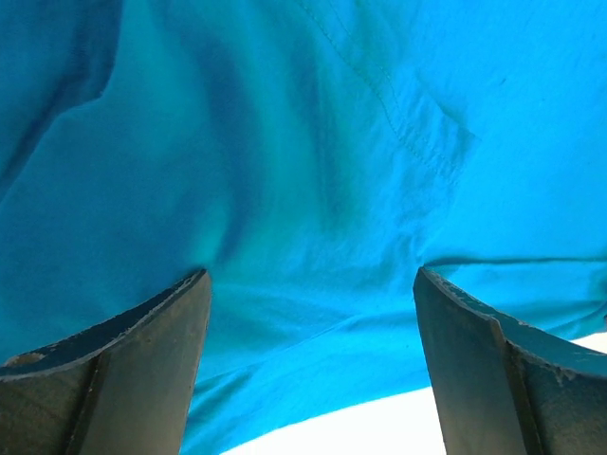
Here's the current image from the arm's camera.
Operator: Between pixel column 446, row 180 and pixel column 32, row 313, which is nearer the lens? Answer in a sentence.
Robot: That would be pixel column 32, row 313.
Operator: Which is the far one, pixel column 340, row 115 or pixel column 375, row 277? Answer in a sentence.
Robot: That's pixel column 375, row 277.
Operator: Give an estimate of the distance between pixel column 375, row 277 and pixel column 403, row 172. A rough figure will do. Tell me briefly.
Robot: Roughly 5 centimeters.
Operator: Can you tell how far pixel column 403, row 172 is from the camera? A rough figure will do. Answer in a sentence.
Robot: Its depth is about 18 centimeters.
